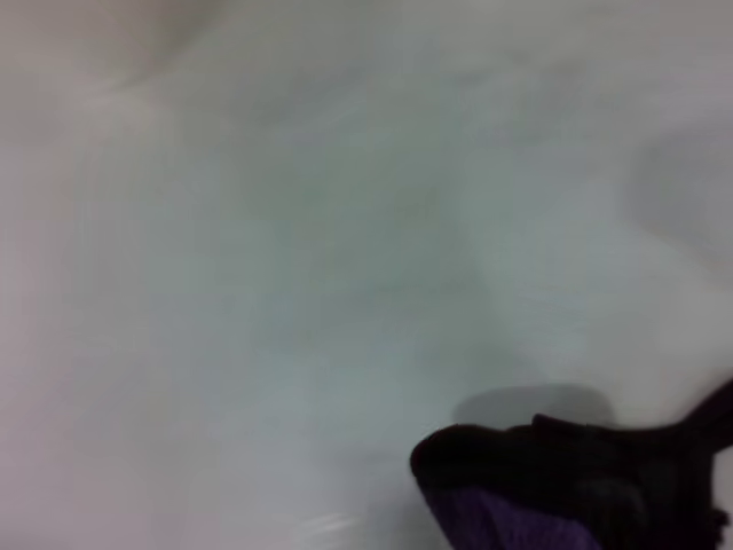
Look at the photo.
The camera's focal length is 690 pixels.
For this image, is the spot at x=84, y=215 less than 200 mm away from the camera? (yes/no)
No
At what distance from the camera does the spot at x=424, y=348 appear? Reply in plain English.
In this image, the depth of the spot at x=424, y=348 is roughly 242 mm.
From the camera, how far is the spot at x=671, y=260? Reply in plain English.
From the viewpoint of this photo, the spot at x=671, y=260 is 234 mm away.
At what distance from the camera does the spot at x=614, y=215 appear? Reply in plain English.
The spot at x=614, y=215 lies at roughly 238 mm from the camera.
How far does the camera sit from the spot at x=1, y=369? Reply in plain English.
In this image, the depth of the spot at x=1, y=369 is roughly 266 mm.
